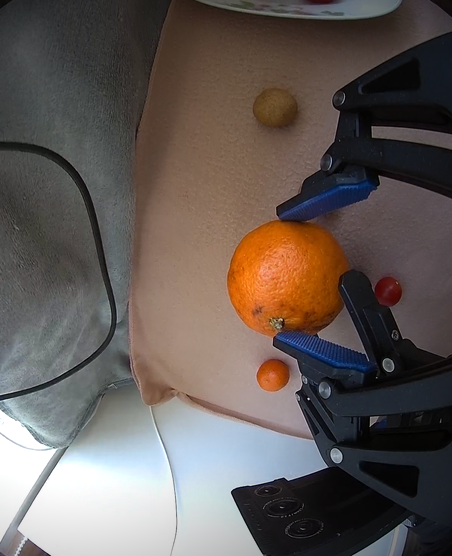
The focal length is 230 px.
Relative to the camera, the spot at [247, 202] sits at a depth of 16.9 cm.
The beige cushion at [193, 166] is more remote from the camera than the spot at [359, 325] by 7.3 cm.
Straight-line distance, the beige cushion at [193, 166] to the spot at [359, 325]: 15.4 cm.
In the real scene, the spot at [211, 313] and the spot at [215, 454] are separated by 23.0 cm, point to point.
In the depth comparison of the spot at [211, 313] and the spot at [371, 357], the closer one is the spot at [371, 357].
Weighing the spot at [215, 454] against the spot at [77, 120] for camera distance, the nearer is the spot at [77, 120].
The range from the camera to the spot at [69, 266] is 13.9 cm.
